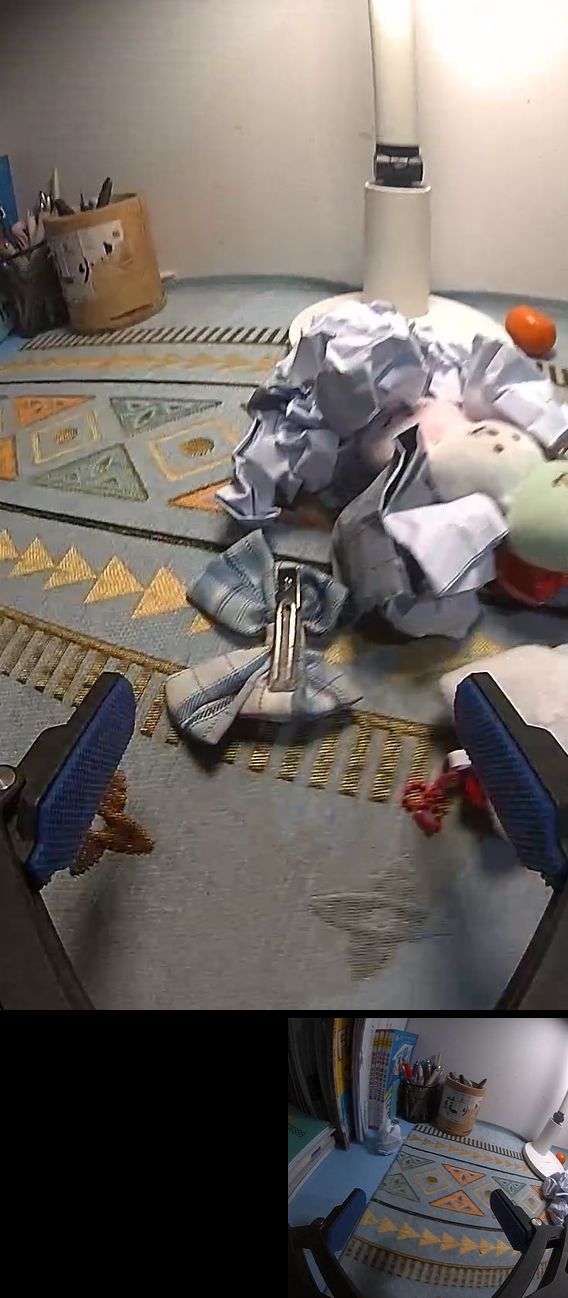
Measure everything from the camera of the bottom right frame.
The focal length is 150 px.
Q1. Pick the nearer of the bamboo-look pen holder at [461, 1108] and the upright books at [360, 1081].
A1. upright books

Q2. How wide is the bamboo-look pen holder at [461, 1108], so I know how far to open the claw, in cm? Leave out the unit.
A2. 8.7

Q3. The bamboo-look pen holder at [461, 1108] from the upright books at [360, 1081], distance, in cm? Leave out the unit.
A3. 20.5

